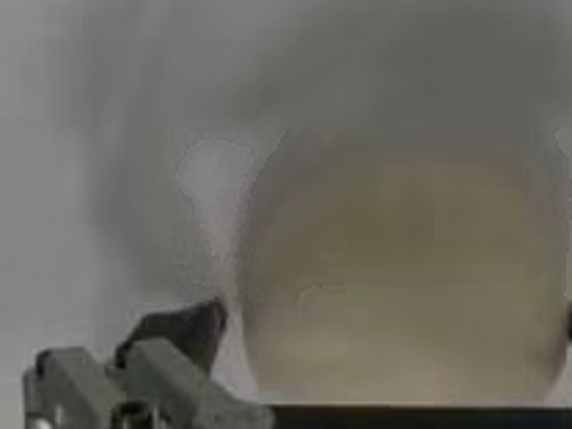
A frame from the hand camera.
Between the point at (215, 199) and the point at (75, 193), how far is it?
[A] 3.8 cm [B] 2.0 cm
[A] 3.8 cm

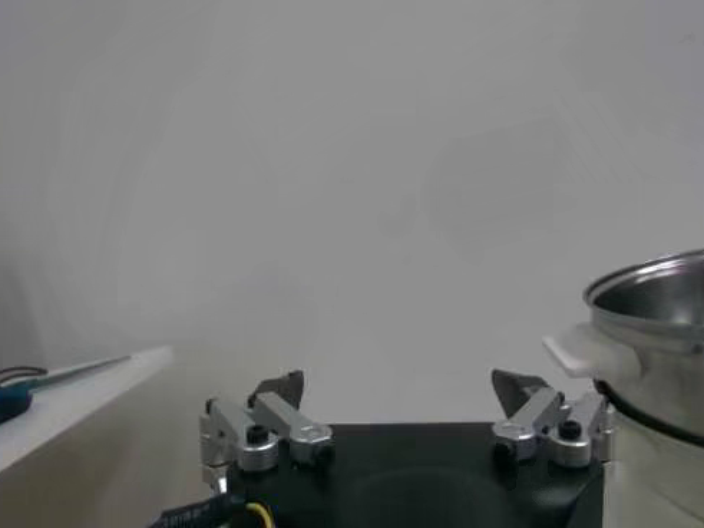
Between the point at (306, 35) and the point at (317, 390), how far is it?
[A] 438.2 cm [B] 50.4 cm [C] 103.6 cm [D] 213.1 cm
[B] 50.4 cm

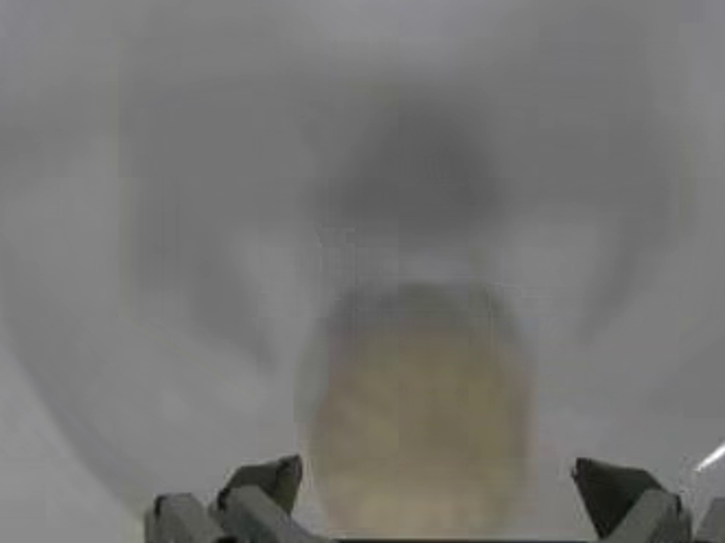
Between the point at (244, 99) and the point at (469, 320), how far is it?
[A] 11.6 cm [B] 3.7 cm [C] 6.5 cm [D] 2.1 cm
[A] 11.6 cm

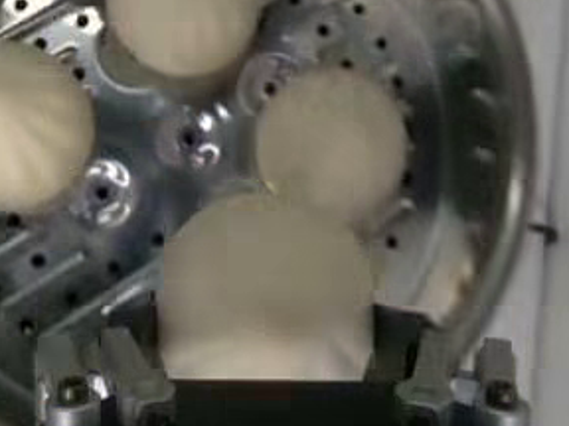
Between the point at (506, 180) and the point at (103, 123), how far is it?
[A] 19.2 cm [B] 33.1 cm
[A] 19.2 cm

